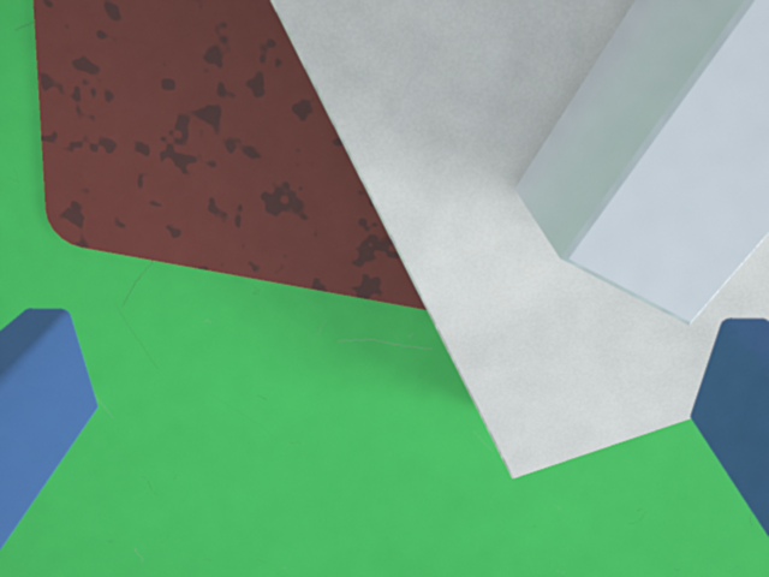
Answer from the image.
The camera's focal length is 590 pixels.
how far forward must the claw go to be level with the box at pixel (468,232)
Answer: 76 millimetres
Lining up with the spot at (356,493) — what's the left/right and up/down move for the gripper?
Answer: 15 millimetres to the left, then 146 millimetres down
What's the horizontal offset of the box at pixel (468,232) from the tool tip in this view?
Answer: 20 millimetres to the right
Find the left/right offset of the block at pixel (663,154) relative to the tips of the gripper.
Answer: 46 millimetres to the right
Say the move that gets the fingers lined up with the spot at (362,505).
Answer: 13 millimetres to the left, then 153 millimetres down
